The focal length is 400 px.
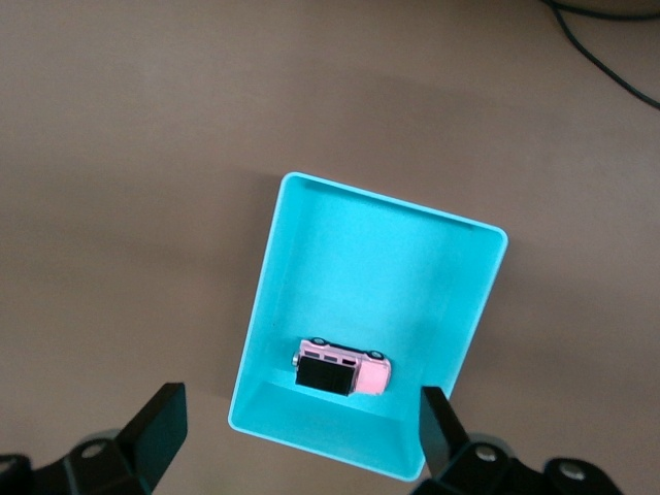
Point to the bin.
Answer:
[397,206]

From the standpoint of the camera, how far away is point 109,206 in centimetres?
54.9

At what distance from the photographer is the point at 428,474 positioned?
0.587 meters

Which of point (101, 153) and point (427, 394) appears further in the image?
point (101, 153)

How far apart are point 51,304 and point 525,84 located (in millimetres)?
715

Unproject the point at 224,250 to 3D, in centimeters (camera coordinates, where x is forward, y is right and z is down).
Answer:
(54.6, -14.8, 0.1)

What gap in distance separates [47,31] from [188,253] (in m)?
0.334

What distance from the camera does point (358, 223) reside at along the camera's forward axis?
0.520 metres

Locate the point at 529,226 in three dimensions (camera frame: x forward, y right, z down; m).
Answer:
(0.502, 0.249, -0.029)

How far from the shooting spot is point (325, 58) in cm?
48.6

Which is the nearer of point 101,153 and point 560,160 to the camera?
point 560,160

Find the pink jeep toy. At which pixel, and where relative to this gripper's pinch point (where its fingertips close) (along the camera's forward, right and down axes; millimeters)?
(342, 369), offset (346, 24, 94)

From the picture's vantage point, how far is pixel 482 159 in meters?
0.492

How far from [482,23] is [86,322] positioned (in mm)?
669

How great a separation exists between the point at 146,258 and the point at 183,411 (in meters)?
0.462

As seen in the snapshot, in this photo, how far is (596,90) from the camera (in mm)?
465

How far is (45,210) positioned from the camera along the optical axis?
0.559 meters

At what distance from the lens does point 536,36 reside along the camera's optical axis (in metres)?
0.460

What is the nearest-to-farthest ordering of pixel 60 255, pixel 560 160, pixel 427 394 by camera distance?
pixel 427 394 < pixel 560 160 < pixel 60 255
